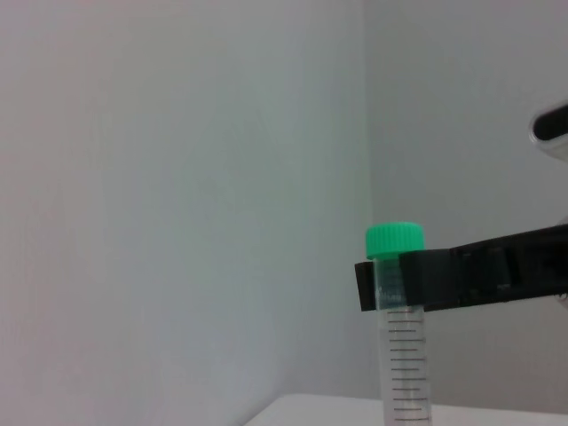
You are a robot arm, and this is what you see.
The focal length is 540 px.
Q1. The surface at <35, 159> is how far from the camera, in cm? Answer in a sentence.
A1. Looking through the camera, the surface at <35, 159> is about 46.4 cm away.

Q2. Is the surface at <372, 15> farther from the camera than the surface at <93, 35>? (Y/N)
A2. Y

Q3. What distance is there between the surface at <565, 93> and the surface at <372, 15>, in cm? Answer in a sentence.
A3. The distance separating the surface at <565, 93> and the surface at <372, 15> is roughly 41.1 cm.

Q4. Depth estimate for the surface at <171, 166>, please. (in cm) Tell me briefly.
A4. The depth of the surface at <171, 166> is 60.7 cm.

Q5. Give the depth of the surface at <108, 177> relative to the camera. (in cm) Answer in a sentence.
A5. In camera coordinates, the surface at <108, 177> has a depth of 52.9 cm.

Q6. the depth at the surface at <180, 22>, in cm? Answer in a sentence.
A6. Judging by eye, the surface at <180, 22> is 63.7 cm from the camera.

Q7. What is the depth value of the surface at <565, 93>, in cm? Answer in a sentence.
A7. The photo places the surface at <565, 93> at a depth of 93.2 cm.

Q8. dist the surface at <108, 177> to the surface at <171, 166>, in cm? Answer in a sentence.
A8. Between the surface at <108, 177> and the surface at <171, 166>, the distance is 9.2 cm.

